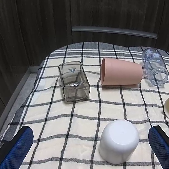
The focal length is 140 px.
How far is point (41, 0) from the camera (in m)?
0.716
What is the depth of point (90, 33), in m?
0.868
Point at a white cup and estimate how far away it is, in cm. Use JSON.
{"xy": [119, 144], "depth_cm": 19.4}
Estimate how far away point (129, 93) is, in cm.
36.2
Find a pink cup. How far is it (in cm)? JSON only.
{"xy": [120, 71], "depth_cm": 34.1}
